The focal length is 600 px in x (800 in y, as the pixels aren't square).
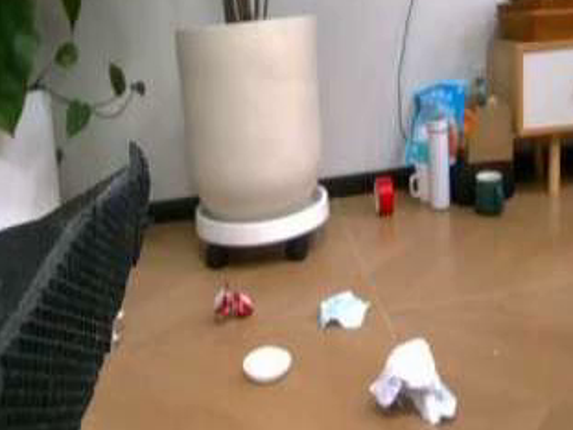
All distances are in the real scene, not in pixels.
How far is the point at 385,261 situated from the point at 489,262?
27.3 cm

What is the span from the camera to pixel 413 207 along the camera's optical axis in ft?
6.429

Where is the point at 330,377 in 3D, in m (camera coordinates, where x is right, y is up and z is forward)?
(0.089, -0.232, 1.148)

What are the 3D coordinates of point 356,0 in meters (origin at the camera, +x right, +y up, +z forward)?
(0.251, 0.565, 2.046)

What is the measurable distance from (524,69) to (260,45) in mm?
858

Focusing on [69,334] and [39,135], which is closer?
[69,334]

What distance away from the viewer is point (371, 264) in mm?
1596

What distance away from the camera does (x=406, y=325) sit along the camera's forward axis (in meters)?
1.278

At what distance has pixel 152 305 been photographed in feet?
5.074

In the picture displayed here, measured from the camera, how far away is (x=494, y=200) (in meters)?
1.775

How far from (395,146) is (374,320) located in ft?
3.025

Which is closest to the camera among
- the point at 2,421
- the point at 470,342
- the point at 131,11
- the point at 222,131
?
the point at 2,421

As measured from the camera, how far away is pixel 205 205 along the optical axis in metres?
1.718

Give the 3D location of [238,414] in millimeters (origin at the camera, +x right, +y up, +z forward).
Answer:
(-81, -266, 1090)

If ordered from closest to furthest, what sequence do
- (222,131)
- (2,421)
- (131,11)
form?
(2,421), (222,131), (131,11)

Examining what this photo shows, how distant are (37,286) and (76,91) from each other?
6.981 ft

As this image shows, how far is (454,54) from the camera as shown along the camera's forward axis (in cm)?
208.4

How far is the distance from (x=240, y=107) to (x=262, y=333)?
1.541ft

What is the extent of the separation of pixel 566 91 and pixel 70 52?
1.500 m

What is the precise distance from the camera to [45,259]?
0.309 ft

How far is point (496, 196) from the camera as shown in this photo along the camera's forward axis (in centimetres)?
177.4

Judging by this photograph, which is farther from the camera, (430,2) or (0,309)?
(430,2)

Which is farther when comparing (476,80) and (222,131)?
(476,80)
